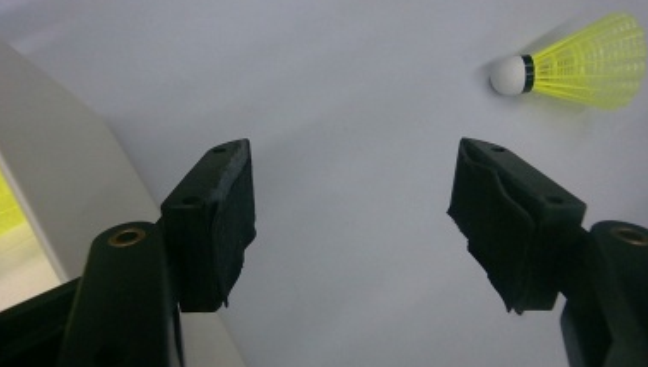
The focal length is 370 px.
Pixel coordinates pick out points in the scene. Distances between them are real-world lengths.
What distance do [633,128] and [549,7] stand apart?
0.377ft

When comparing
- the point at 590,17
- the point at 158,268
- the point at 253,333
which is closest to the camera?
the point at 158,268

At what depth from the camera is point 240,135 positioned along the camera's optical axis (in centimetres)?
24.8

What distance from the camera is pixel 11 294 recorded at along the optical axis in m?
0.214

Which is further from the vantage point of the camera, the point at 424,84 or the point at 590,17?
the point at 590,17

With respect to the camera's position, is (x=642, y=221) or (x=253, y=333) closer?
(x=253, y=333)

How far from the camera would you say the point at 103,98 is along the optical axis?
0.793ft

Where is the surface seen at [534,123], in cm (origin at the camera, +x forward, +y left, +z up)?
(27.2, -15.6, 4.4)

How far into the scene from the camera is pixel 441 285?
0.247 meters

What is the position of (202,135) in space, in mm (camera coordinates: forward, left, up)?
(245, 80, 32)

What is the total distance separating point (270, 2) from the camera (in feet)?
0.869

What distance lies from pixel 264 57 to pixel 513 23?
7.66 inches

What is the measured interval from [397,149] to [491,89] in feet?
0.288

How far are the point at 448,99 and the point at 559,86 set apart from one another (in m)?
0.072

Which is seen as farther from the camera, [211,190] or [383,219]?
[383,219]

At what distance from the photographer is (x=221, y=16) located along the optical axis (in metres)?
0.259

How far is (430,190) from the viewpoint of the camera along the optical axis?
0.840 ft

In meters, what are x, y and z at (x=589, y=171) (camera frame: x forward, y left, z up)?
(0.271, -0.196, 0.009)

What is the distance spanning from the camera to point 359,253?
0.244 meters

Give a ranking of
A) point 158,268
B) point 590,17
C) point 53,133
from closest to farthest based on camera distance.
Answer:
point 158,268 < point 53,133 < point 590,17

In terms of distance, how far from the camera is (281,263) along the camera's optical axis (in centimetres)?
23.8

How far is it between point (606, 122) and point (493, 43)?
106 millimetres
